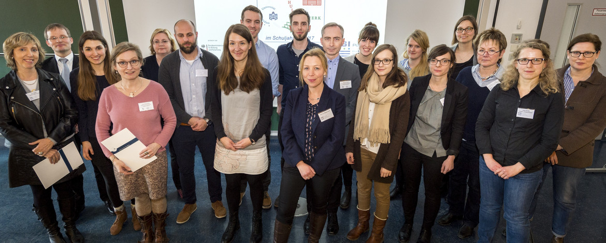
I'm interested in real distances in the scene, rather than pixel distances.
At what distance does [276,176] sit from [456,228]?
79.1 inches

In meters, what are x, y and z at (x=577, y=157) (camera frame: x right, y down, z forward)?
(1.92, 0.26, 1.96)

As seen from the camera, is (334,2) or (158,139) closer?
(158,139)

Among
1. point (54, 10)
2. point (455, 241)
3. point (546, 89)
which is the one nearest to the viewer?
point (546, 89)

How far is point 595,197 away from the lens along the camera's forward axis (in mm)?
3072

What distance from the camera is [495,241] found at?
7.92 feet

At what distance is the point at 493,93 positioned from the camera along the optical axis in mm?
1869

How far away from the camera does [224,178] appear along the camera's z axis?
3.55 m

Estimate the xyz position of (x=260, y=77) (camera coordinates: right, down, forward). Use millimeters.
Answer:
(-314, -322, 2059)

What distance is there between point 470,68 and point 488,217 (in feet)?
3.81

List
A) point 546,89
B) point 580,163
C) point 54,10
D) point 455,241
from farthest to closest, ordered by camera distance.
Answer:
1. point 54,10
2. point 455,241
3. point 580,163
4. point 546,89

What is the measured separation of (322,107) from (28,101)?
2.08m

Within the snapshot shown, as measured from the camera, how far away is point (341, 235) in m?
2.44

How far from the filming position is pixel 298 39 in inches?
106

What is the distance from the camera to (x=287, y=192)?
193cm

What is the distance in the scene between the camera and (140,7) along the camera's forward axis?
13.7ft

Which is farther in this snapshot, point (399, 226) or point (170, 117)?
point (399, 226)

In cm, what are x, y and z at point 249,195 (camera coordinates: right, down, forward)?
(-59, 82, 310)

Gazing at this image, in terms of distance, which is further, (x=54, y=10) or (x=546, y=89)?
(x=54, y=10)

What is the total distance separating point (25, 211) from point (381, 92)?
3.53 m

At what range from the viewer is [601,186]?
3316 mm

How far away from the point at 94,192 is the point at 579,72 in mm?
4557

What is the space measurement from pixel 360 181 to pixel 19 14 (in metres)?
5.15
